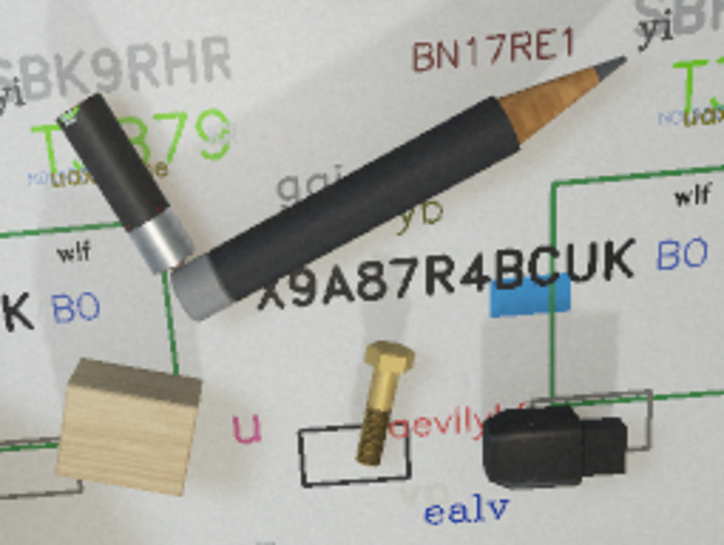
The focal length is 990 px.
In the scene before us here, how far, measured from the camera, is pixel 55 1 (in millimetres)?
265

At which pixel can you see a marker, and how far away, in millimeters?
(376, 194), 269 millimeters

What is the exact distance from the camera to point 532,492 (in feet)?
1.027

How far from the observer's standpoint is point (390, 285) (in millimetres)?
293

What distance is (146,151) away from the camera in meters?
0.277

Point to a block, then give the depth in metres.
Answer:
(129,427), 0.269 metres

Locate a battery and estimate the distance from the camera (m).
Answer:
(126, 183), 0.264 m

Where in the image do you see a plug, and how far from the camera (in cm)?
[552,447], 29.1 cm

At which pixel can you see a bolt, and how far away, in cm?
[381, 395], 29.0 cm
